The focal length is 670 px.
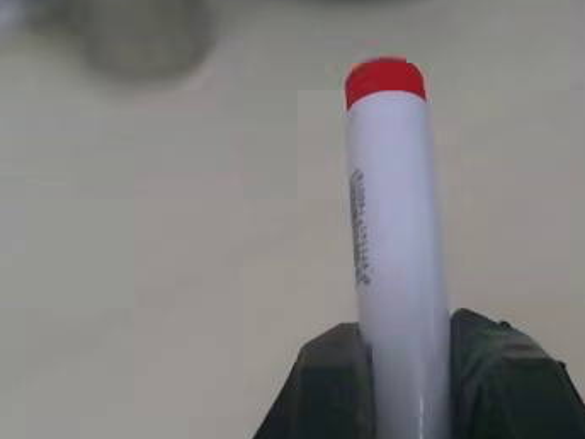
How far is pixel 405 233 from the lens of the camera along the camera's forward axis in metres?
0.10

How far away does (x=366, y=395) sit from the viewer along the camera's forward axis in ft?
0.25

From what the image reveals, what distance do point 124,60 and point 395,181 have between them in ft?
0.89

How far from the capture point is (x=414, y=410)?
8.3cm

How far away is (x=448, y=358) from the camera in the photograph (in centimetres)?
8.8

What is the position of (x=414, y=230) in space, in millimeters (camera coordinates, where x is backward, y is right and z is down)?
(-96, 18, 2)

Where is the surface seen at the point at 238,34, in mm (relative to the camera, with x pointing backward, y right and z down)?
(-376, -28, -99)

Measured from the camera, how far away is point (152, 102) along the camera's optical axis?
0.34 meters

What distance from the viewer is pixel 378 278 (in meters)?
0.09

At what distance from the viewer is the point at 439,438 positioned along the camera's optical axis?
0.08m

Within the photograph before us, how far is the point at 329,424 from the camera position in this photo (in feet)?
0.23

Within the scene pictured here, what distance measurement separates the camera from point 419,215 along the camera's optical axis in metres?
0.10

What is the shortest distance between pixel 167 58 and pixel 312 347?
11.16 inches

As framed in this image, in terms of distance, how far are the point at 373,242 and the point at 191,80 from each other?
26.8cm

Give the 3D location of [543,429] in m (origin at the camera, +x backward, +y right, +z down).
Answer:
(-0.064, 0.025, 0.021)
